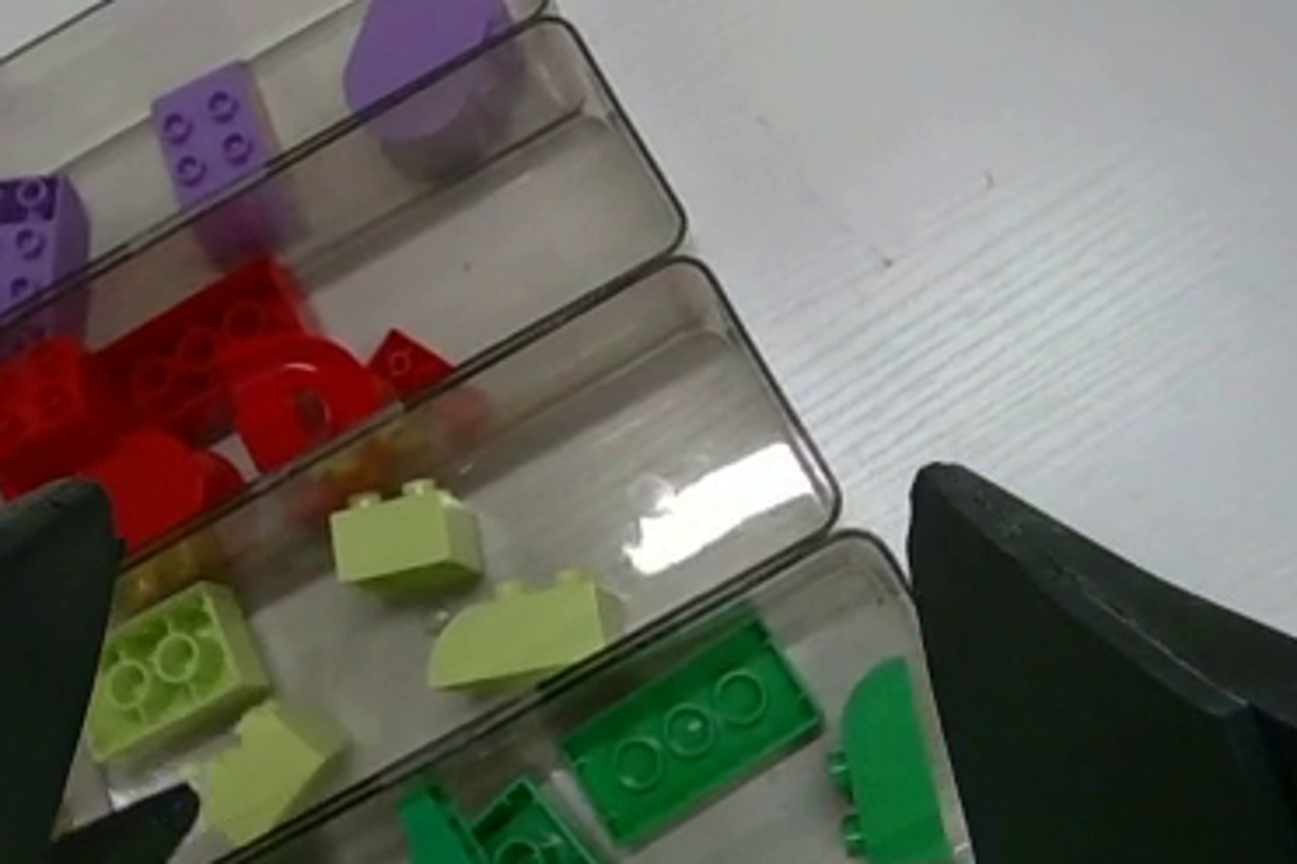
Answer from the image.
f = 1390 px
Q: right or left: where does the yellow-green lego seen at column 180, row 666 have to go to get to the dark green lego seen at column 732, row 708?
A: right
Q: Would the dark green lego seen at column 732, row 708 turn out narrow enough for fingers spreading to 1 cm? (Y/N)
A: N
